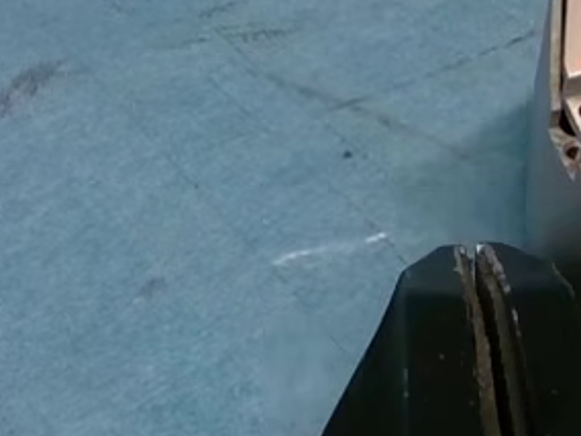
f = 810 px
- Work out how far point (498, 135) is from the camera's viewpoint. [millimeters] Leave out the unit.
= 123
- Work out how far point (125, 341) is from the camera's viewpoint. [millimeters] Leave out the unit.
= 107
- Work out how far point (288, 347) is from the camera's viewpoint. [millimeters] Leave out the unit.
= 104
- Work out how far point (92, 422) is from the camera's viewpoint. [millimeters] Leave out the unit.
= 101
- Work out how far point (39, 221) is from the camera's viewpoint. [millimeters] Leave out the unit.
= 120
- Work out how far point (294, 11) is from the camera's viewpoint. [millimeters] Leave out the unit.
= 145
